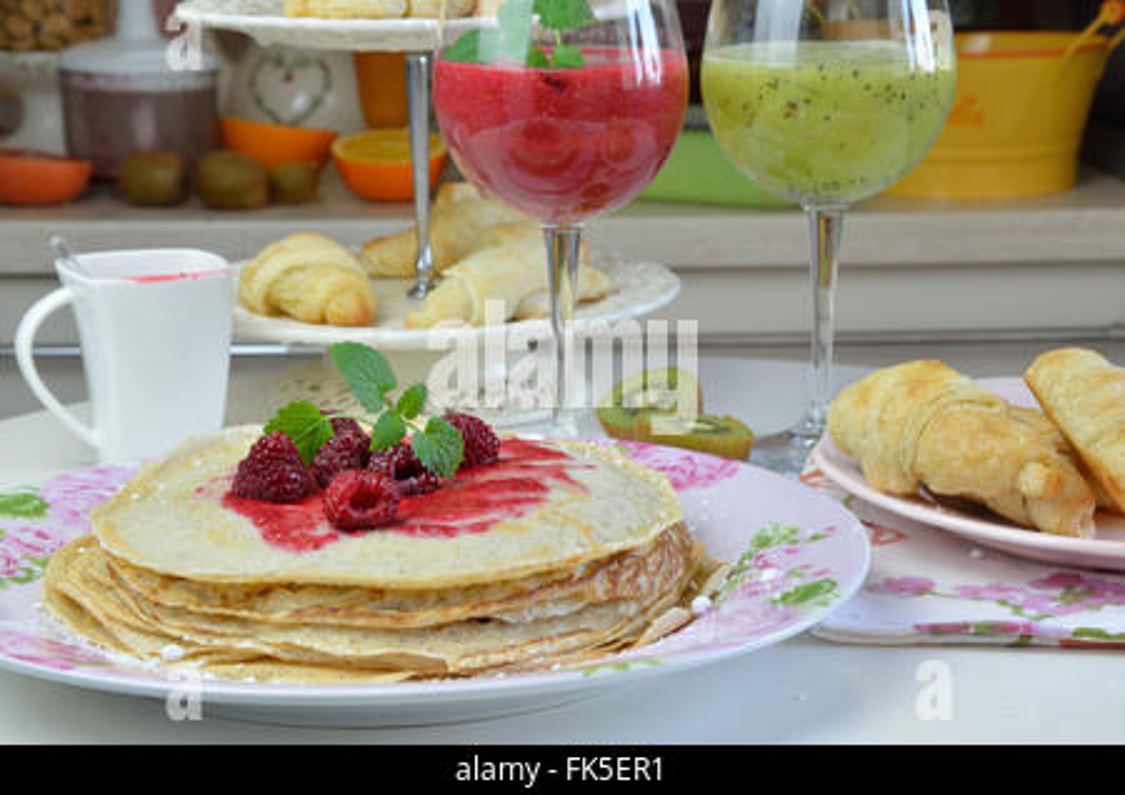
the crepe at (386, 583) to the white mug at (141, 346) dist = 27.9 centimetres.
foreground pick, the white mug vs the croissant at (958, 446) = The croissant.
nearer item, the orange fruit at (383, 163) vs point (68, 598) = Point (68, 598).
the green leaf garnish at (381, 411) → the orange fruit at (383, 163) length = 106.9 centimetres.
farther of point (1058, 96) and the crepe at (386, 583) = Point (1058, 96).
